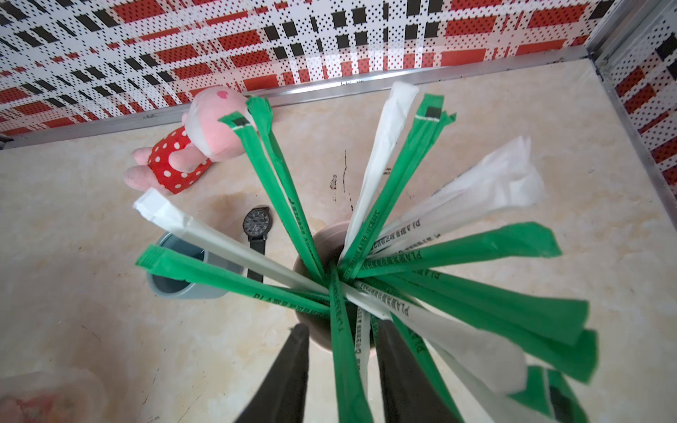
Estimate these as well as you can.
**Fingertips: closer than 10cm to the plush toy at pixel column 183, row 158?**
No.

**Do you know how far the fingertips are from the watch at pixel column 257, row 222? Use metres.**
Approximately 0.270m.

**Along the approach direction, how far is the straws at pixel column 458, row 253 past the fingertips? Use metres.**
Approximately 0.038m.

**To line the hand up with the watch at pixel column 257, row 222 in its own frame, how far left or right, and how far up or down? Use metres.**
Left by 0.120m, then down by 0.080m.

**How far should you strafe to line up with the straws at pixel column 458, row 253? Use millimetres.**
Right by 60mm.

